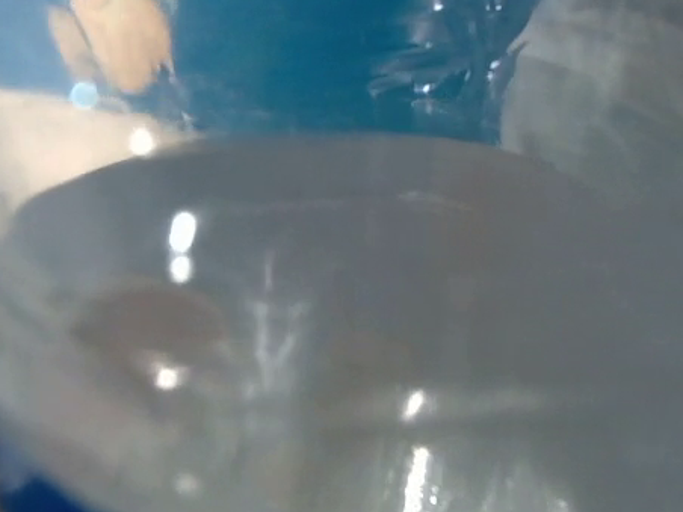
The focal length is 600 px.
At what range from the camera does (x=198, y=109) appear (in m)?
0.244

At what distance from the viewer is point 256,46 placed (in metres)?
0.232

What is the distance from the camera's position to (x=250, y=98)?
24.3 cm

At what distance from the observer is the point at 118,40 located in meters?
0.232

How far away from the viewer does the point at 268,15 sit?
0.226 metres

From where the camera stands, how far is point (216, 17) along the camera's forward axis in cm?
22.6

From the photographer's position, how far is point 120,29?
230 mm
